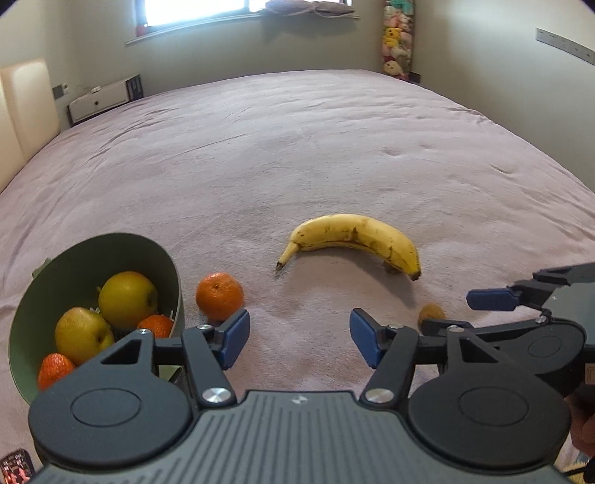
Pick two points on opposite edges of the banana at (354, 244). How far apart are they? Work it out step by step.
True size ≈ 13.8 cm
Endpoints: (289, 240), (416, 249)
Size in pixels = sqrt((416 - 289)^2 + (249 - 240)^2) = 127 px
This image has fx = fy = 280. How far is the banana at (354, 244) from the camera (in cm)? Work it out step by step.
Depth = focal length * true size / size in pixels = 280 * 13.8 / 127 = 30.4 cm
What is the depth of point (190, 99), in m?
0.964
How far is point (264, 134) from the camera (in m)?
0.591
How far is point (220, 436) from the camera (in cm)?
4.7
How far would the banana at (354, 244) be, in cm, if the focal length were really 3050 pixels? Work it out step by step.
Depth = focal length * true size / size in pixels = 3050 * 13.8 / 127 = 331.4 cm
